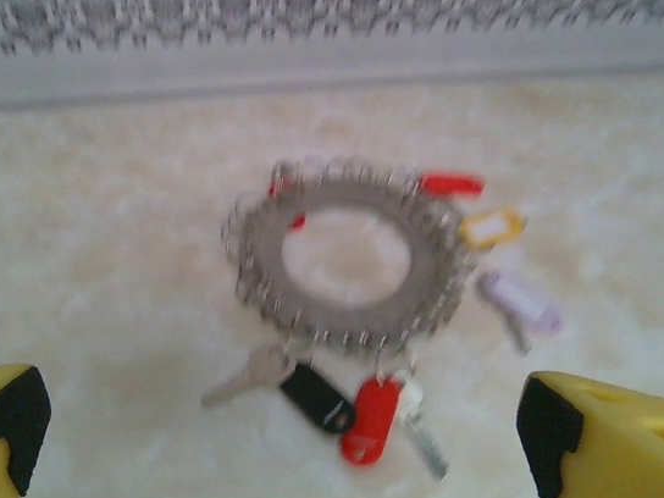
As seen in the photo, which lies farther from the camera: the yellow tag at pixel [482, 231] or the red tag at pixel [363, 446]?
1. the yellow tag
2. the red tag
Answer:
1
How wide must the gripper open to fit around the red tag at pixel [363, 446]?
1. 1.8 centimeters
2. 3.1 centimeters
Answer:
1
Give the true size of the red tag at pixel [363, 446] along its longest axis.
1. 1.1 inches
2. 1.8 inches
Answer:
2
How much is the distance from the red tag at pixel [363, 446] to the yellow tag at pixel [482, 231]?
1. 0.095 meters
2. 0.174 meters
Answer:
2
